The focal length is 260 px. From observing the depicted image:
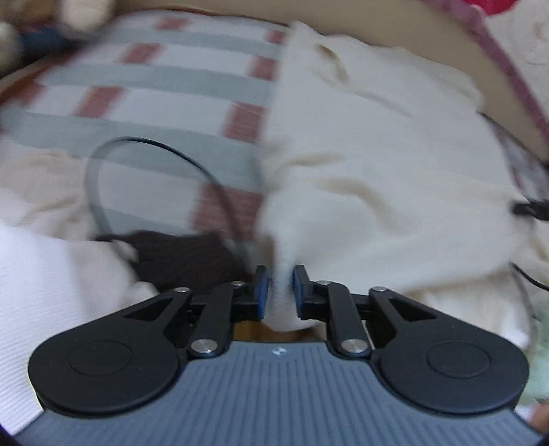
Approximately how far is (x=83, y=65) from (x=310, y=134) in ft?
1.449

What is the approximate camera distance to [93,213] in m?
0.215

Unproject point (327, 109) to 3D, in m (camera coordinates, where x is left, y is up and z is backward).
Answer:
(-0.068, 0.148, -0.327)

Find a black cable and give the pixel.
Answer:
[92,184]

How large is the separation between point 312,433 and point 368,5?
0.577 metres

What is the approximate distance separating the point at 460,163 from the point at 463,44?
0.937 feet

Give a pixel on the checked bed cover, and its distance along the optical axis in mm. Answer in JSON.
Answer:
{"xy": [144, 86], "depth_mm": 306}

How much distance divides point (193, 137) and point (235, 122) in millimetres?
57

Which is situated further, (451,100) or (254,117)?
(451,100)

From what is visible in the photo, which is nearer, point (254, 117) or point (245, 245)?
point (245, 245)

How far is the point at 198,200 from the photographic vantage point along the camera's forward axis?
0.247m

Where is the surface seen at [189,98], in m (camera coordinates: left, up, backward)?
(0.118, 0.161, -0.308)

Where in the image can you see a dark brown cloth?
(178,257)

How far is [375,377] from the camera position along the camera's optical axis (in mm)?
51

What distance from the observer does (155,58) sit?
13.35 inches

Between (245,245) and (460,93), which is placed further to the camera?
(460,93)

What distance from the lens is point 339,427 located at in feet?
0.123

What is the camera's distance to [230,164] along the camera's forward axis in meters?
0.273

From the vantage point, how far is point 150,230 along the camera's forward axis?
0.730 feet

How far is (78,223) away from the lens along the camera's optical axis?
0.200 m
